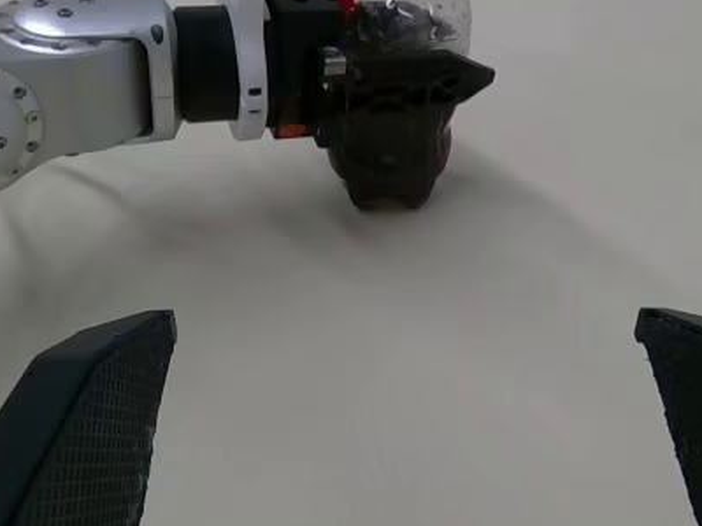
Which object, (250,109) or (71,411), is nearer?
(71,411)

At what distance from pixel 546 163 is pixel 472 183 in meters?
0.047

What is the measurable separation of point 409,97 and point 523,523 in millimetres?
178

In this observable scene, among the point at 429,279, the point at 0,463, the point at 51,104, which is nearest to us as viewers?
the point at 0,463

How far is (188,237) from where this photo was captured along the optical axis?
0.335m

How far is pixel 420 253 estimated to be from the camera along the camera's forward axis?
0.327m

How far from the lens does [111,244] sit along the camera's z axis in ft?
1.090

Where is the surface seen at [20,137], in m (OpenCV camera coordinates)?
(-0.123, -0.047, 0.252)

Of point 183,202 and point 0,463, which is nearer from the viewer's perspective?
point 0,463

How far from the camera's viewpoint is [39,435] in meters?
0.064

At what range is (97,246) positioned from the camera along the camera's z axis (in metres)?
0.331

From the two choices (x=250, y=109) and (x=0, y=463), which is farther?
(x=250, y=109)

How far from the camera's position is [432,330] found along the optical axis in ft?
0.961

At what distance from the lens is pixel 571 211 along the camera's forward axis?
35.3 centimetres

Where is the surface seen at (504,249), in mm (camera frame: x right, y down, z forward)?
(73, -6, 330)

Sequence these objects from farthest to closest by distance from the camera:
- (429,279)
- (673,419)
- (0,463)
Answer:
(429,279)
(673,419)
(0,463)

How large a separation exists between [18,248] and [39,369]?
0.940 feet

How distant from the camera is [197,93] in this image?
284 mm

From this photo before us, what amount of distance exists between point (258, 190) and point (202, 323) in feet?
0.306

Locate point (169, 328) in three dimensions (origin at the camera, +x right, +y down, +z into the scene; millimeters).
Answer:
(-26, 10, 99)

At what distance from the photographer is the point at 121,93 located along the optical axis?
0.270 meters

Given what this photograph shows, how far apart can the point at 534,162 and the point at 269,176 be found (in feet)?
0.479

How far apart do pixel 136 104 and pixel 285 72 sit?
62 mm
